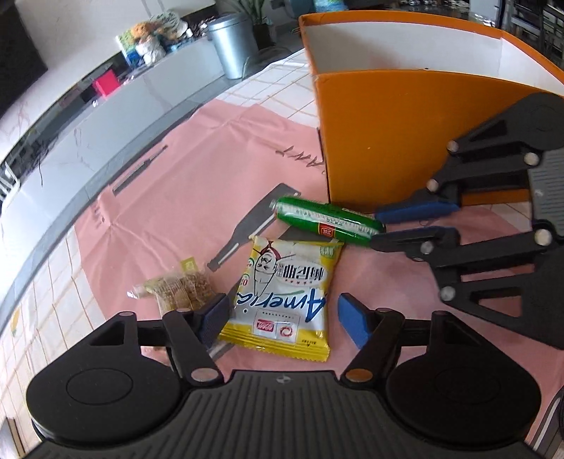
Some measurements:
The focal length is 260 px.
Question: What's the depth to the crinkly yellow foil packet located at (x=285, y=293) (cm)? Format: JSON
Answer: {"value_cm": 15.0}

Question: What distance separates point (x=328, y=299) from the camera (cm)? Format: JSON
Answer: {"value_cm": 15.9}

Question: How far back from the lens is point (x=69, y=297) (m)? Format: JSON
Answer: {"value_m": 0.210}

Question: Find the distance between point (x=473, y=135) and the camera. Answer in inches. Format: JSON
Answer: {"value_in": 4.1}

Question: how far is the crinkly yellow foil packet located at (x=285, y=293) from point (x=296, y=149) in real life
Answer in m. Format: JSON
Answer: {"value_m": 0.148}

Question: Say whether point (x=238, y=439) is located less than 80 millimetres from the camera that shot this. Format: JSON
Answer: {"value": true}

